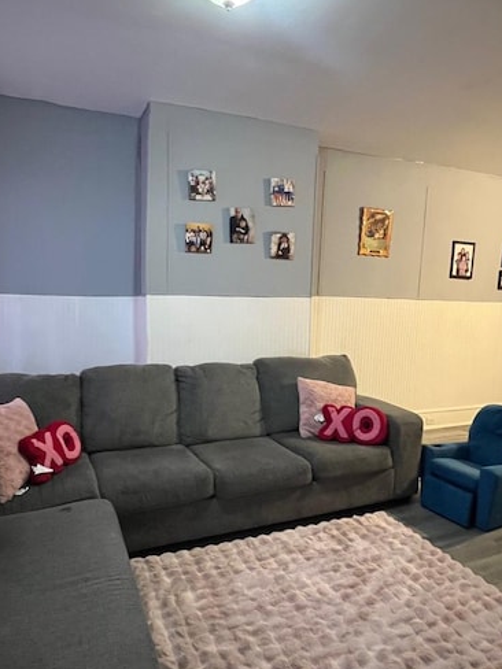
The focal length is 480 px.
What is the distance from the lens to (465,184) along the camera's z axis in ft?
15.3

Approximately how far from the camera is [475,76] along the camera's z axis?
103 inches

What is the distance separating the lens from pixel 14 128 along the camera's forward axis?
3061mm

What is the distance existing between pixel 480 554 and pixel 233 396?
1.59 metres

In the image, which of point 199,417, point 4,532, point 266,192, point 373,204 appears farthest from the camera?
point 373,204

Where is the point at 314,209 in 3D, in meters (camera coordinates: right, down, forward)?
(0.49, -0.99, 3.87)

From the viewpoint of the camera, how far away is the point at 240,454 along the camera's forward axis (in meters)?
2.66

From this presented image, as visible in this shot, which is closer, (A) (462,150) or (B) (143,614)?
(B) (143,614)

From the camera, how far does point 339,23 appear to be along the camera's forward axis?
2115mm

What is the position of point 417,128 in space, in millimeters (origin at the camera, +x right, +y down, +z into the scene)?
(1155, -1438, 3479)

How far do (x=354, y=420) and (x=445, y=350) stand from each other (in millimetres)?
2260

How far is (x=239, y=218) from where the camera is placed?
11.1ft

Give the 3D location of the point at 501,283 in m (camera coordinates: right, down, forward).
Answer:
(2.53, -0.51, 5.03)

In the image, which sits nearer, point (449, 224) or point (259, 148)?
point (259, 148)

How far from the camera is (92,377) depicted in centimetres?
277

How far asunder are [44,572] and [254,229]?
8.50 feet

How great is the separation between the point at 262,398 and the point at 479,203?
313 cm

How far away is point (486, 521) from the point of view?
2701 mm

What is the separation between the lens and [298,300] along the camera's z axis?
369 centimetres

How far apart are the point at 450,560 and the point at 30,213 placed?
3.20m

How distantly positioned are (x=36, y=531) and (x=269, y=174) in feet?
8.92

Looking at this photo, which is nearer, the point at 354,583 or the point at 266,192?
the point at 354,583

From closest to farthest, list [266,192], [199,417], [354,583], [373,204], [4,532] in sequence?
[4,532] < [354,583] < [199,417] < [266,192] < [373,204]
